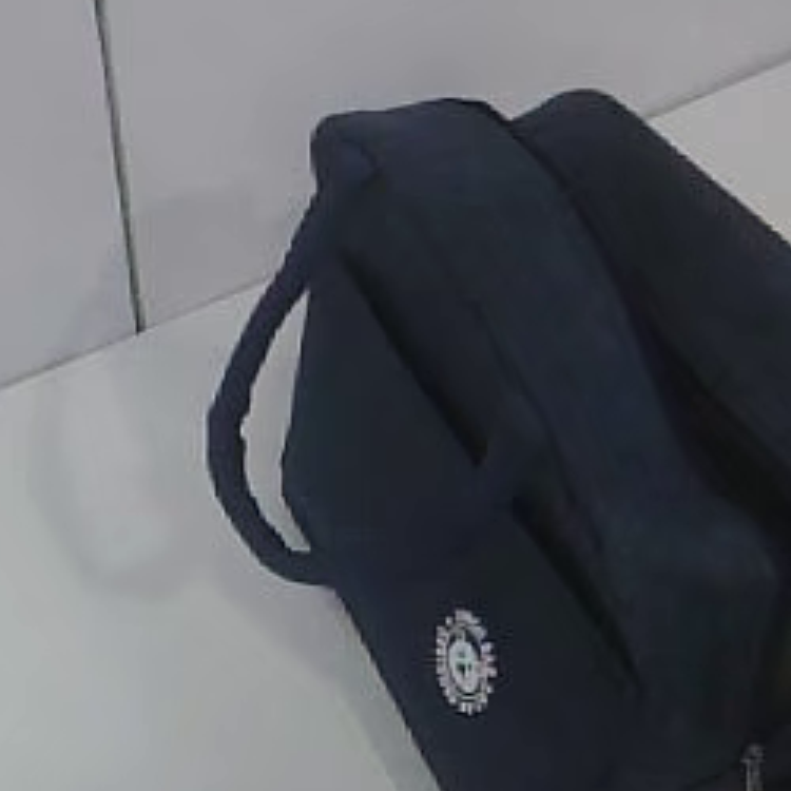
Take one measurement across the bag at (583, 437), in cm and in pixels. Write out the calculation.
Actual size ≈ 19.9 cm
Opposite edges: (405, 720), (733, 201)
Size in the image = √((733 − 405)² + (720 − 201)²) = 614 px
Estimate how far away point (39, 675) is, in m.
0.573
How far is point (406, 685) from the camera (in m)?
0.529
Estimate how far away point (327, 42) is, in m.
0.596
